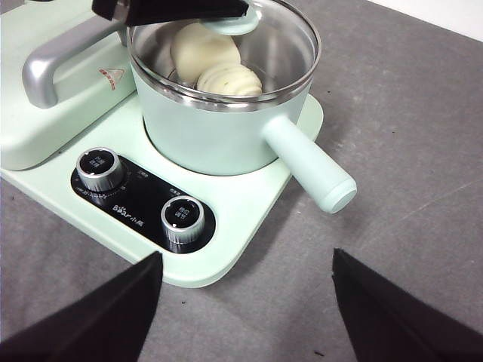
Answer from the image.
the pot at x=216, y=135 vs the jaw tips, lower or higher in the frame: higher
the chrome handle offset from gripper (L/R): left by 16.1cm
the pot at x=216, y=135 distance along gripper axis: 15.5cm
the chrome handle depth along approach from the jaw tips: 18.2cm
